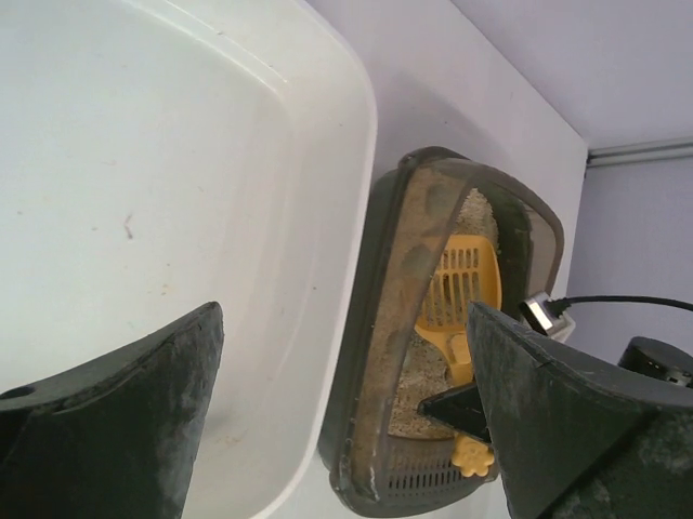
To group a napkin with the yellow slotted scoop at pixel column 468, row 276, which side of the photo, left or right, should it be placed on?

Right

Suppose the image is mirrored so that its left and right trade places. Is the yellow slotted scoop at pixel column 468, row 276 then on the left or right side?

Left

